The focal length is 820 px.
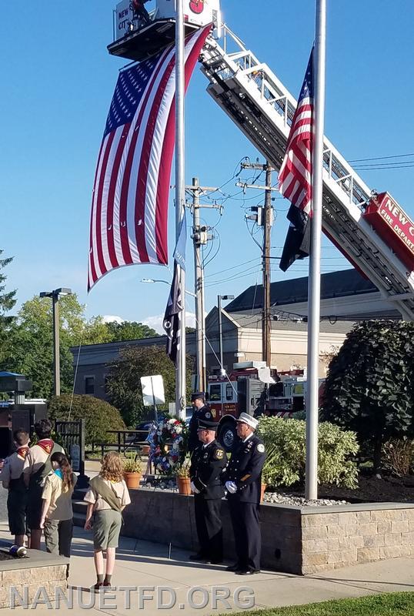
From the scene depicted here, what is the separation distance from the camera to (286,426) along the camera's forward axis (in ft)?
39.0

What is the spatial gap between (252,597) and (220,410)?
65.2 ft

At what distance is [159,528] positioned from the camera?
11.7 metres

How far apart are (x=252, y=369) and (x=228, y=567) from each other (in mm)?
18899

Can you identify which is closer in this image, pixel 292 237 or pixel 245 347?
pixel 292 237

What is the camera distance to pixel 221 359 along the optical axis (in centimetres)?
4609

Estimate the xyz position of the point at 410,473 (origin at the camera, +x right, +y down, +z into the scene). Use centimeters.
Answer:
(339, 277, 1362)

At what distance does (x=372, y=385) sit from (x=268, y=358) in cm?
2243

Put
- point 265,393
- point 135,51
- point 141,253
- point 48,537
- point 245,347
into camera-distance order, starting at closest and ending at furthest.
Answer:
1. point 48,537
2. point 141,253
3. point 135,51
4. point 265,393
5. point 245,347

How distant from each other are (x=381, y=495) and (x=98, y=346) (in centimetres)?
4906

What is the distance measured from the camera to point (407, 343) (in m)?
12.4

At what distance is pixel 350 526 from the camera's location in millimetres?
9734

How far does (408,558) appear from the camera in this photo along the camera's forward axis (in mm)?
10094

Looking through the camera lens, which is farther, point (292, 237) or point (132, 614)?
point (292, 237)

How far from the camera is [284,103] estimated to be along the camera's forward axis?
70.2 ft

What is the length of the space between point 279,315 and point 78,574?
54169 millimetres

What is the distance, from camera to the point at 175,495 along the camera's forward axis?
11492mm

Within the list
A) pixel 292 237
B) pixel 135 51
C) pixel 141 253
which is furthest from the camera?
pixel 135 51

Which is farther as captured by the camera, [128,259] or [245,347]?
[245,347]

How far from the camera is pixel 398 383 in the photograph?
12.1 m

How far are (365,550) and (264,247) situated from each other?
25.7 meters

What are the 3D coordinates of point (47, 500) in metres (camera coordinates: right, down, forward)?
(-1.75, 2.11, 8.95)

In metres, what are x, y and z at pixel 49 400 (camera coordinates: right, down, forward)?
(-5.65, 3.30, 29.30)
